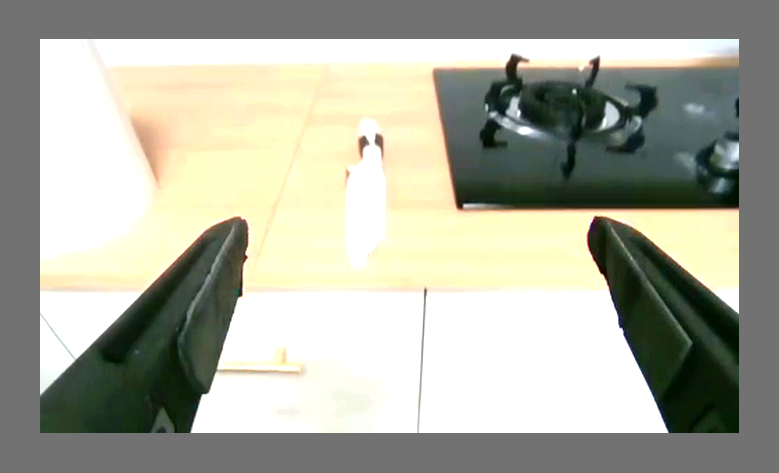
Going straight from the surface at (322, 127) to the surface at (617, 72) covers 0.495m.
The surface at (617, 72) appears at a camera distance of 0.722m.
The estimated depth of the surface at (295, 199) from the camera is 0.464m.
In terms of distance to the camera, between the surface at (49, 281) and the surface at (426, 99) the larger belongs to the surface at (426, 99).
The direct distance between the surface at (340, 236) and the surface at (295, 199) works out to 0.071m.
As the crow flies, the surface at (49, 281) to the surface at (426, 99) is 0.470m.
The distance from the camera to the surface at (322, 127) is 0.552m.
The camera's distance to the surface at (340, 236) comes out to 0.429m.
